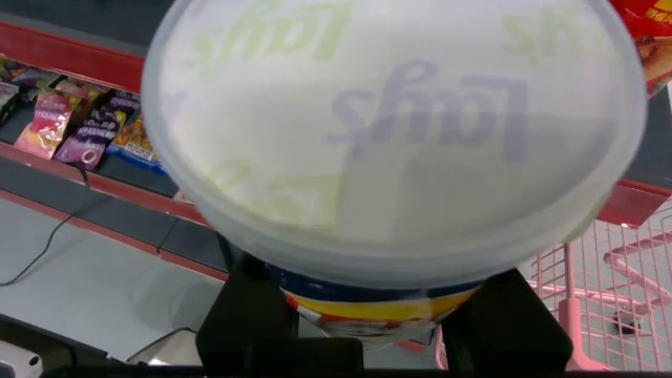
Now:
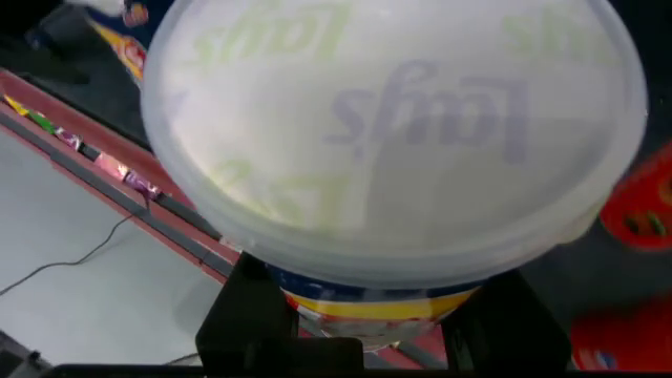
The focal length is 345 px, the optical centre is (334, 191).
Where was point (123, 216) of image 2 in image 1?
[59, 220]
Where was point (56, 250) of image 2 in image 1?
out of view
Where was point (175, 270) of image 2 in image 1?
[131, 265]
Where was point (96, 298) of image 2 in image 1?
[41, 314]
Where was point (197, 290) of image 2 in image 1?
[160, 282]
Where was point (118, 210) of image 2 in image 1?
[50, 214]
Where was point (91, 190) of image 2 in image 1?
[17, 199]
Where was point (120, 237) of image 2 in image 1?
[61, 244]
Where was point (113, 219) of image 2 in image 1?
[49, 226]
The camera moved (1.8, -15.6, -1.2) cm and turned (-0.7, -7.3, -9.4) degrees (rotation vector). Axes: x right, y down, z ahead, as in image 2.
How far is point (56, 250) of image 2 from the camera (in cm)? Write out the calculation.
Match in image 1: out of view, so can't triangulate
Depth ~ 133.1 cm
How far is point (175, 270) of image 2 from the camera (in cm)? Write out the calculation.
Match in image 1: (131, 265)
Lens distortion: small
Without the rotation = (131, 265) rotated by (0.7, 7.3, 9.4) degrees = (178, 228)
Shift in y = 228 - 270 = -42 px
Pixels from centre = 228 - 191 = 37 px
Depth = (focal length * move down - pixels from centre * move ahead) / shift = (345 * (-15.6) - 37 * (-1.2)) / (-42) = (-5382 - (-44.4)) / (-42) = -5337.6 / (-42) = 127.1 cm
